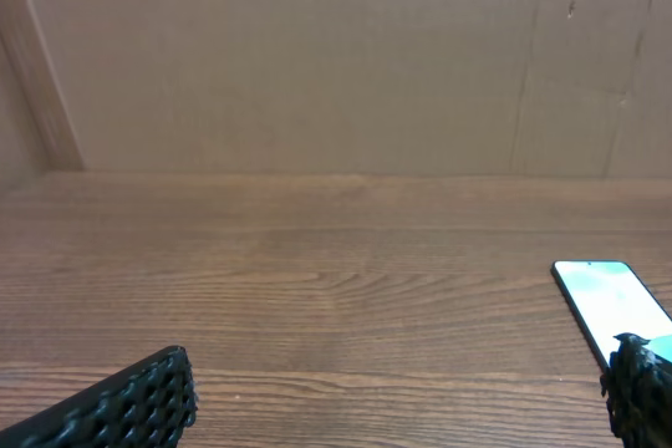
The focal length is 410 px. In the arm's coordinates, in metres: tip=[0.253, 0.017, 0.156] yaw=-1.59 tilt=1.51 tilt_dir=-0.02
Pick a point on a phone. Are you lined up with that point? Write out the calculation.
Phone: pixel (617, 310)
Spot straight below the gripper: below the image
Error right in the image ~ 0.201 m
Error up in the image ~ 0.198 m
Image right, in the arm's axes = (cos(yaw), sin(yaw)) = (cos(-1.59), sin(-1.59)) = (-0.019, -1.000)
Image up, in the arm's axes = (-sin(yaw), cos(yaw)) = (1.000, -0.019)
Move = error right * image right + error up * image up = 0.201 * (-0.019, -1.000) + 0.198 * (1.000, -0.019) = (0.194, -0.205) m
New position = tip + move = (0.253, 0.017) + (0.194, -0.205) = (0.447, -0.188) m
Length of the move = sqrt(0.194**2 + (-0.205)**2) = 0.282 m
Lined up (within 0.02 m)? 0.282 >= 0.02, so no
